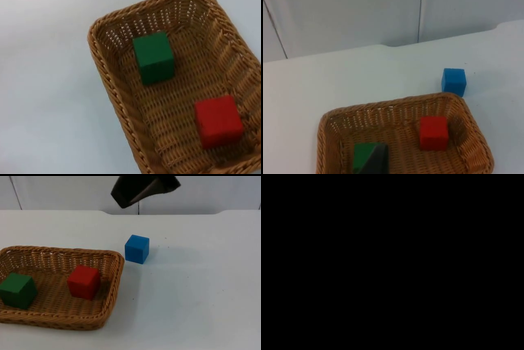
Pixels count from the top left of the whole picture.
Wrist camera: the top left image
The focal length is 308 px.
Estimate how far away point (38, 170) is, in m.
0.44
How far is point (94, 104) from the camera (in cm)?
47.5
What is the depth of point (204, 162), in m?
0.41
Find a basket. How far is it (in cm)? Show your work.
Location: (116, 89)
Edges: (119, 120), (257, 59)
Apparent size = √((257 − 119)² + (120 − 59)²) = 151 px
Physical size ≈ 19.5 cm
Distance = focal length × physical size ÷ apparent size = 308 × 19.5 ÷ 151 = 39.8 cm
